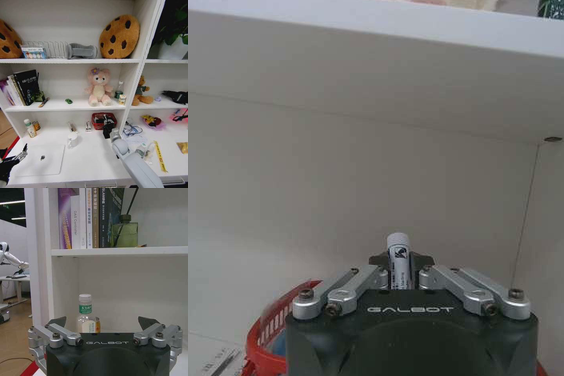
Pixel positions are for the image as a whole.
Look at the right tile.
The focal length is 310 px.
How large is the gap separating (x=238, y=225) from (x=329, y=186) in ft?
0.445

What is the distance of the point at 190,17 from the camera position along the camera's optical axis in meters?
0.177

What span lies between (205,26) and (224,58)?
60 mm

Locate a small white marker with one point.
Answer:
[397,253]

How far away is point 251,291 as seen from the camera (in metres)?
0.421

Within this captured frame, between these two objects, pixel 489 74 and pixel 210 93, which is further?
pixel 210 93

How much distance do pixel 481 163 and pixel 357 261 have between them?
7.84 inches

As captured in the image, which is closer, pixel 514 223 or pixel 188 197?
pixel 514 223

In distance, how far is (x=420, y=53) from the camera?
0.557 feet

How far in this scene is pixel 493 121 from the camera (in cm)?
29.2

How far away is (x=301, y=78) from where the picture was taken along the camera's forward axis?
0.861 feet

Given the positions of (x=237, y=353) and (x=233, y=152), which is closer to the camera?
(x=237, y=353)

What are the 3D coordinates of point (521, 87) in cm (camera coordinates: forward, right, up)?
(19.3, 9.1, 6.3)

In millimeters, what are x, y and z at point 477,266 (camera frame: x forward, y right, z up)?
(385, 127, -97)

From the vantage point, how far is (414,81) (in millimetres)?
218

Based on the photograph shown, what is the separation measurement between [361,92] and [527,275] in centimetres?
26.4

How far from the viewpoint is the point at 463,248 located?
386mm

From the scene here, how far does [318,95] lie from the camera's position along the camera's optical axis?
0.311 metres
